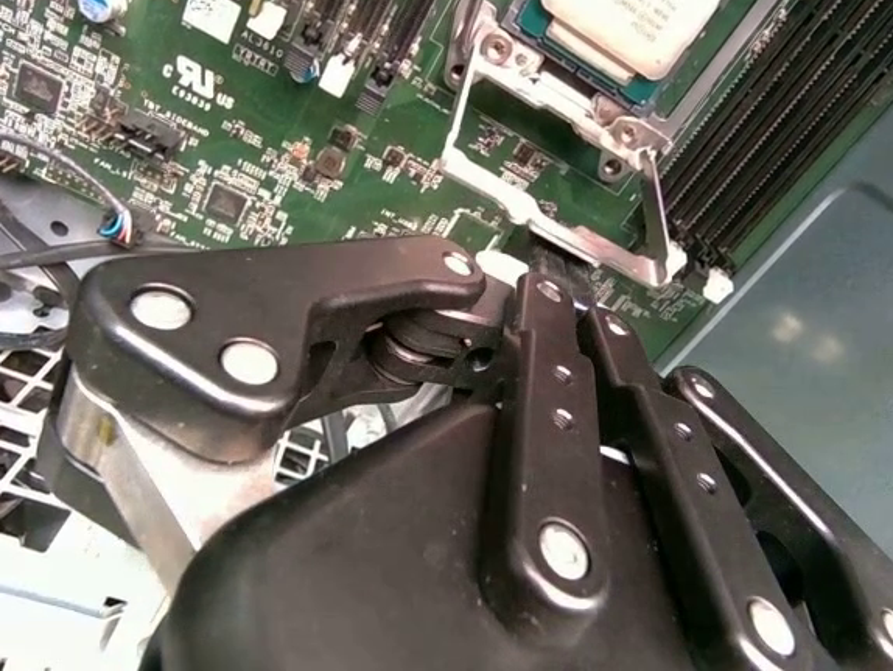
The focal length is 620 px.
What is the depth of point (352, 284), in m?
0.092
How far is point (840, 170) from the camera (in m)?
0.197
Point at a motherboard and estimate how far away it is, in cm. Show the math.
Position in the image: (268, 83)
Endpoints: (33, 139), (853, 139)
Size in the image = 853 - 33 = 820 px
True size: about 25.3 cm
Depth = focal length * true size / size in the image = 620 * 25.3 / 820 = 19.1 cm
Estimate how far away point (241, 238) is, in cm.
20.5
